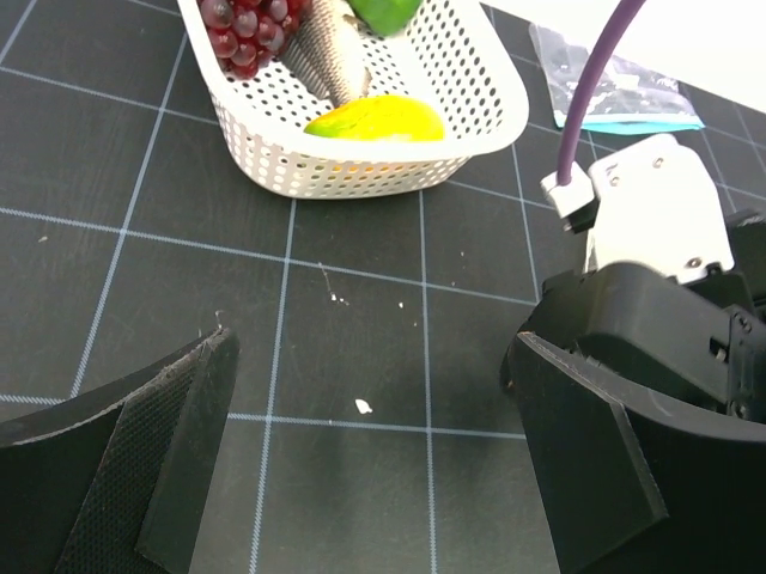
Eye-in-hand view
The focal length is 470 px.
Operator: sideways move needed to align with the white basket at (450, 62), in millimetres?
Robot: 66 millimetres right
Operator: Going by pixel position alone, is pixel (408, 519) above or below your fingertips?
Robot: below
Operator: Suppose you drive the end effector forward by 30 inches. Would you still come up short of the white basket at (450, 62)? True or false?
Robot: false
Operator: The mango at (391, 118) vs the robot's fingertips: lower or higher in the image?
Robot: higher
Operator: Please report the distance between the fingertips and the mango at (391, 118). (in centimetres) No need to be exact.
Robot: 22 centimetres
